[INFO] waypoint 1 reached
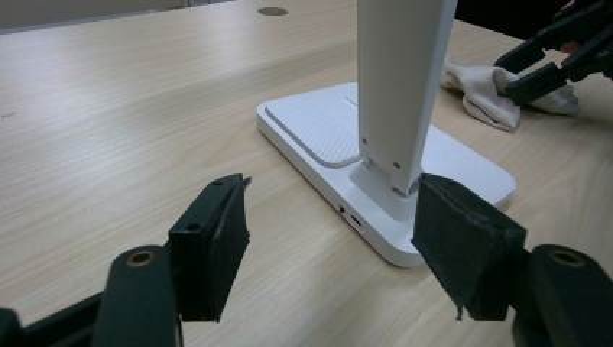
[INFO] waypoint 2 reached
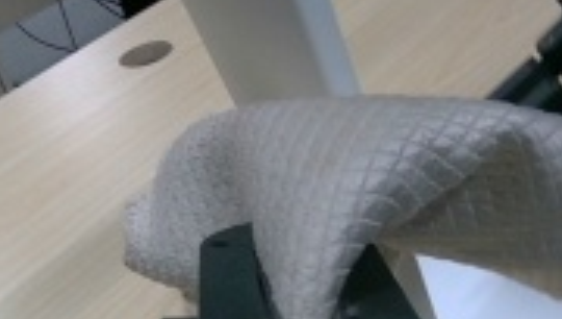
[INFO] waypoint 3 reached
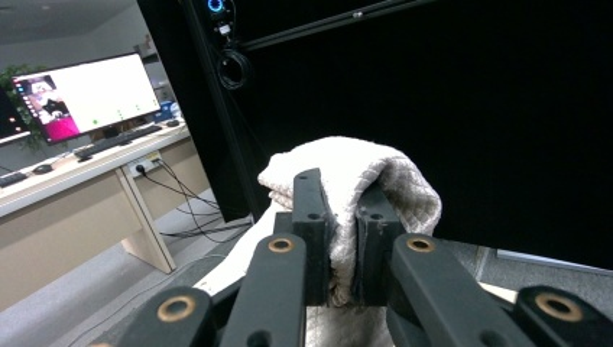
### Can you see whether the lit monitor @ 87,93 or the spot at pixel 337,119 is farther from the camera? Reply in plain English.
The lit monitor @ 87,93, it's more distant.

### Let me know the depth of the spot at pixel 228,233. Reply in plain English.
Approximately 203.1 centimetres.

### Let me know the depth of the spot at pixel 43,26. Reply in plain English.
The spot at pixel 43,26 sits about 496.9 centimetres away.

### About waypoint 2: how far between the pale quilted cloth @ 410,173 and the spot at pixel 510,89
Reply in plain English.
About 19.8 centimetres, straight-line.

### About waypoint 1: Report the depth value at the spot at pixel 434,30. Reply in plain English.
9.8 centimetres or so.

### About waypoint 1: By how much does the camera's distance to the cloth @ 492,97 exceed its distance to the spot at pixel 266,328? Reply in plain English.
by 14.5 centimetres

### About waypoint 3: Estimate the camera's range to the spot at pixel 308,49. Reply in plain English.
120.3 centimetres.

